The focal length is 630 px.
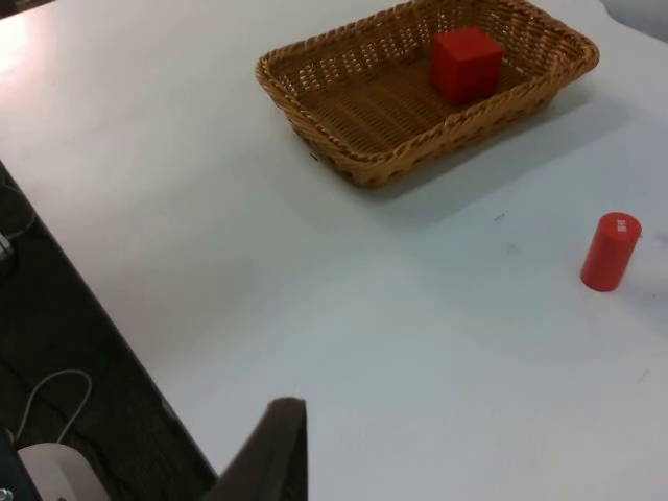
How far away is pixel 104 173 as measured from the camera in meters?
0.602

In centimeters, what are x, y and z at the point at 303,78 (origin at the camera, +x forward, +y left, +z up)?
(63.5, 2.9, 18.9)

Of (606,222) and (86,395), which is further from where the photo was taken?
(86,395)

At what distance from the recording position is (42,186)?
0.593m

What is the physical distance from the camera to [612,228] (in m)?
0.452

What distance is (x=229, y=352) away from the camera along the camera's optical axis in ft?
1.519

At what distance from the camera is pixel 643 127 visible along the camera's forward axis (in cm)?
62.6

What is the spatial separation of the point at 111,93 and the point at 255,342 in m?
0.378

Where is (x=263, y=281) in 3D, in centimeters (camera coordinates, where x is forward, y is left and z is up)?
(50.8, 5.5, -1.0)

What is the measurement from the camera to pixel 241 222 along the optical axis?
0.553m

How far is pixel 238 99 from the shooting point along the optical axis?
26.69 inches

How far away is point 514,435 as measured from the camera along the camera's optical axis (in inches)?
16.29

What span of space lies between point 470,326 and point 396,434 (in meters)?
0.106

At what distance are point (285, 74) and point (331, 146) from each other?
0.135m

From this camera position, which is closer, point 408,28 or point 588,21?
point 408,28

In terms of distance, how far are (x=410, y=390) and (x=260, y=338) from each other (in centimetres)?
11.6

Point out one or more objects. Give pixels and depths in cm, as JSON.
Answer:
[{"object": "basket", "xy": [416, 141], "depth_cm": 53.0}]

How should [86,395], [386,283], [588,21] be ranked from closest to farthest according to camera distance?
[386,283] < [588,21] < [86,395]
